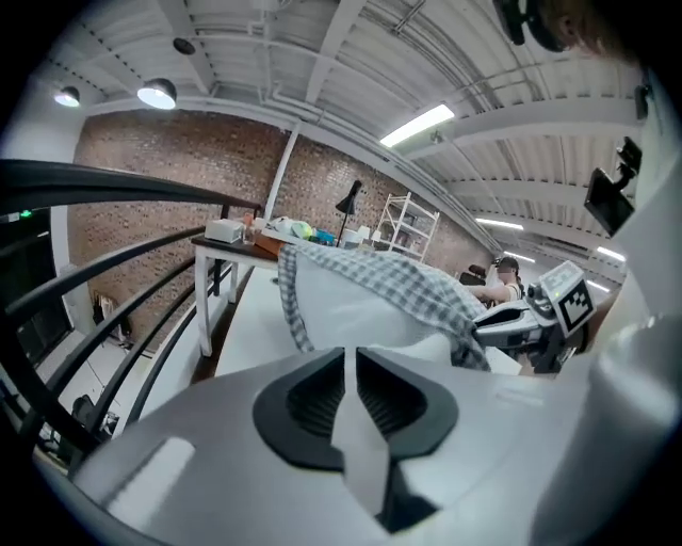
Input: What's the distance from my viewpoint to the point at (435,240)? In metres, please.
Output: 4.07
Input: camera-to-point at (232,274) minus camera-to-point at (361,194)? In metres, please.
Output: -1.69
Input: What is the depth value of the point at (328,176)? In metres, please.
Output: 2.69
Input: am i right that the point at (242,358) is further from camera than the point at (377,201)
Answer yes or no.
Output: No
